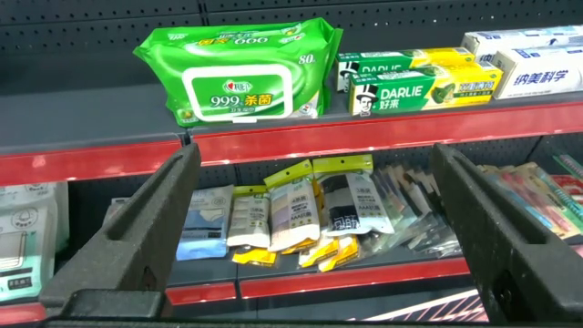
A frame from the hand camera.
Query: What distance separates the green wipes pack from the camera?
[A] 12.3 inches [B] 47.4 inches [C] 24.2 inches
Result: [A]
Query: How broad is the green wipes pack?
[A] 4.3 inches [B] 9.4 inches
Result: [A]
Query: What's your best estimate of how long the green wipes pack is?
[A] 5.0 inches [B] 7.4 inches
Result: [B]
